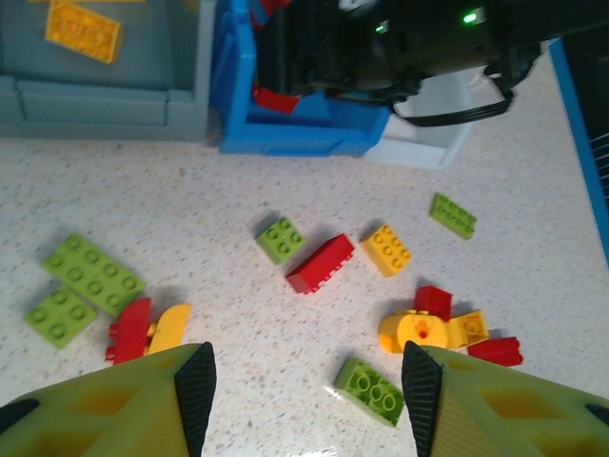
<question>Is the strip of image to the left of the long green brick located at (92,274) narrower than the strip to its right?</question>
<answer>yes</answer>
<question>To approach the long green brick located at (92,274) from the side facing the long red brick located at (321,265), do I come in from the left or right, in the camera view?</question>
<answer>right</answer>
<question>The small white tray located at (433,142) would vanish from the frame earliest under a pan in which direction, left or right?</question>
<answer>left</answer>
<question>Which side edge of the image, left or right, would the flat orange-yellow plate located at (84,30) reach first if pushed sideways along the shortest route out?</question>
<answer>left</answer>
